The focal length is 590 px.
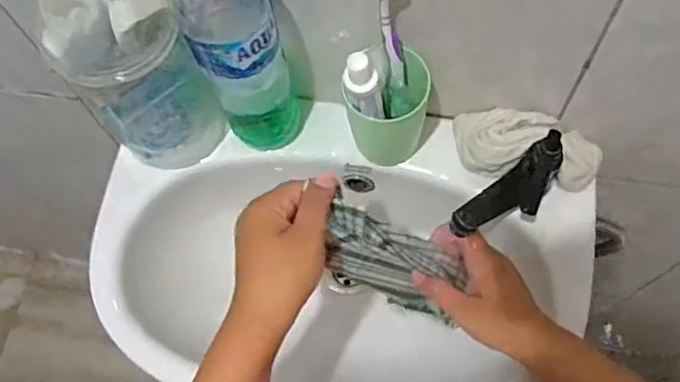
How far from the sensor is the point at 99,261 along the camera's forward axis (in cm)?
53.0

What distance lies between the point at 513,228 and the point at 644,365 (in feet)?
1.586

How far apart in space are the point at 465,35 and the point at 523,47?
0.152ft

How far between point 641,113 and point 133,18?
1.316 ft

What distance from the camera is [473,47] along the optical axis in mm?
470

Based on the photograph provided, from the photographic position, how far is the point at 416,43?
47.5 cm

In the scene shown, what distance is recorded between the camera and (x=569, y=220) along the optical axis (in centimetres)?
49.9

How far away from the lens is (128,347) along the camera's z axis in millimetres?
506

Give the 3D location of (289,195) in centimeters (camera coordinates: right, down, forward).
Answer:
(-3.2, 0.4, 40.1)

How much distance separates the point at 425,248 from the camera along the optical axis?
47.1 centimetres

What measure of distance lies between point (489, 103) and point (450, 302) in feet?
0.623

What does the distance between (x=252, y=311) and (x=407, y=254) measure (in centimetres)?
13.8

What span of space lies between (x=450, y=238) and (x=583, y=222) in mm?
122

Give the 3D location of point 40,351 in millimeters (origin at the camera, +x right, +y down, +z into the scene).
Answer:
(-663, 364, 1338)

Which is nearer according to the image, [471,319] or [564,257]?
[471,319]

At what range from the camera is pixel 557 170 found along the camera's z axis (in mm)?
495

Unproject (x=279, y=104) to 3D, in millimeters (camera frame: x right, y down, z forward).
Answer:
(-49, -72, 517)

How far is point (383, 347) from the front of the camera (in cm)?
55.6

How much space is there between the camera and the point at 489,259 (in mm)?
459
